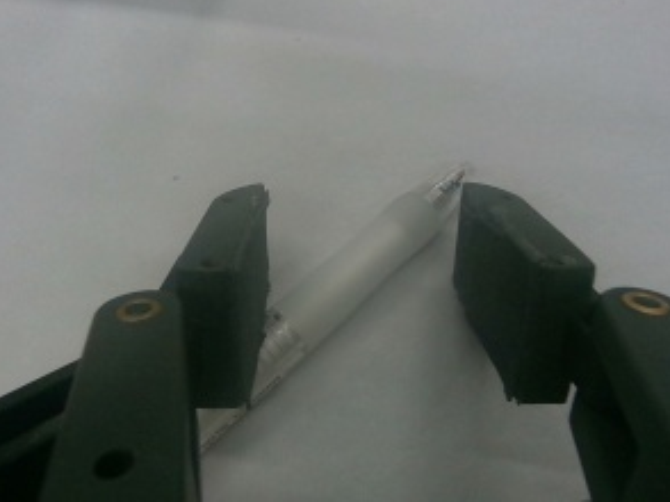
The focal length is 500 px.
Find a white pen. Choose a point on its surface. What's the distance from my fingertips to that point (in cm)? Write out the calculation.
Where the fingertips would meet: pixel (366, 256), depth ≈ 11.2 cm
White pen: pixel (329, 293), depth ≈ 10.2 cm
Ahead = object depth - fingertip depth = 10.2 - 11.2 = -1.0 cm
Right of the fingertips ≈ -0.8 cm
Down from the fingertips ≈ 0.7 cm
Distance = √(ahead² + right² + down²) = √((-1.0)² + (-0.8)² + 0.7²) = 1.5 cm
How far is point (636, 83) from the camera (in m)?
0.130
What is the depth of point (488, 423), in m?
0.095
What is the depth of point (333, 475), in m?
0.091
